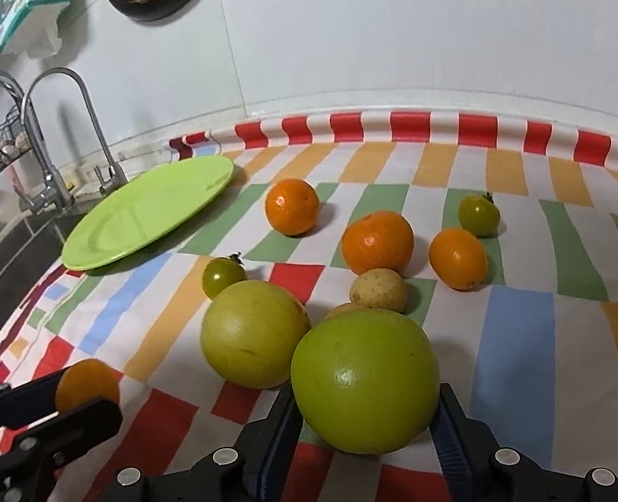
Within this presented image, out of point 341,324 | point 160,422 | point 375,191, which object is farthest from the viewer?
point 375,191

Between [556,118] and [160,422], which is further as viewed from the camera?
[556,118]

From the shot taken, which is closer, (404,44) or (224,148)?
(404,44)

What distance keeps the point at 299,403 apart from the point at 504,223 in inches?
7.74

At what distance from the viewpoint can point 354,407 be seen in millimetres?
85

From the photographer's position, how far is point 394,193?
27.4 centimetres

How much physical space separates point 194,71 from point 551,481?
0.553 metres

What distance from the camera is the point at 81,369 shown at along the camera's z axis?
4.78 inches

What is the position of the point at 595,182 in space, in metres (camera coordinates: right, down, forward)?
(0.274, -0.081, 0.244)

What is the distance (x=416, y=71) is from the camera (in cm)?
33.4

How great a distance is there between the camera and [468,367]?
0.136 meters

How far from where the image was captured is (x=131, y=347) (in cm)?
19.8

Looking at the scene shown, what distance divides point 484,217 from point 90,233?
40.6 centimetres

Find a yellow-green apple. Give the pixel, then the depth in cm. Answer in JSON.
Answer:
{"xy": [255, 334], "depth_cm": 13.1}

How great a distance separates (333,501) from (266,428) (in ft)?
0.167

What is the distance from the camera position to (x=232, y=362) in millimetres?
132

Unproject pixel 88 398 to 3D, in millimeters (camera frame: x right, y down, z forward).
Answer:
(-99, 57, 114)

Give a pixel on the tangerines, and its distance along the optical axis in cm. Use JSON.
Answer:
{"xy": [459, 259], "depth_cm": 16.5}

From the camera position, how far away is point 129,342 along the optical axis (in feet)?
0.661

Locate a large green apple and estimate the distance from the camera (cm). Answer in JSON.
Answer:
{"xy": [365, 382], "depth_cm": 8.6}
